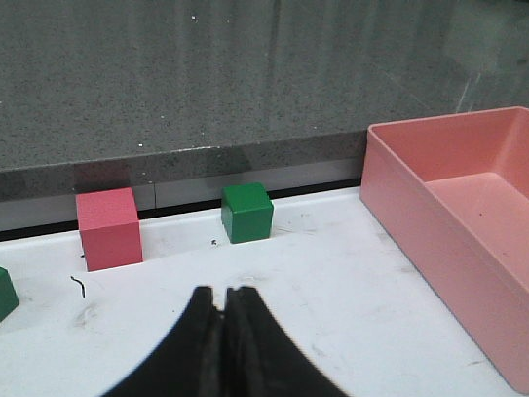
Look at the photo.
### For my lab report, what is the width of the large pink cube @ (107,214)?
58 mm

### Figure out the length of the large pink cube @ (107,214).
81 mm

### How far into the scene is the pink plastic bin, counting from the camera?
660 mm

